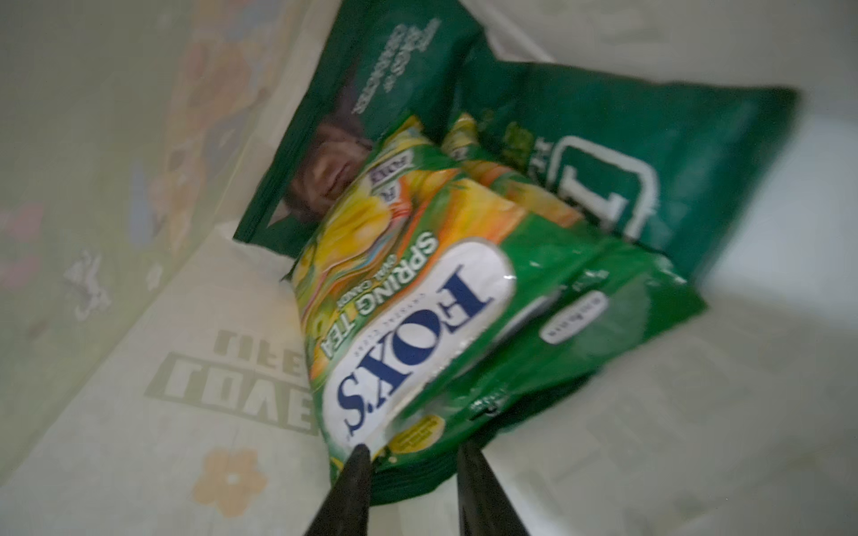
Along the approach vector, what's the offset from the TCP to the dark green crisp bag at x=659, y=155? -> 0.07 meters
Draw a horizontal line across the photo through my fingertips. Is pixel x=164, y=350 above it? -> yes
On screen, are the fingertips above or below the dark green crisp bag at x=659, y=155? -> below
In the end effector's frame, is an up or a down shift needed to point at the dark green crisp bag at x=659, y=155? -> up
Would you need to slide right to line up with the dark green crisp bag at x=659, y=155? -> yes
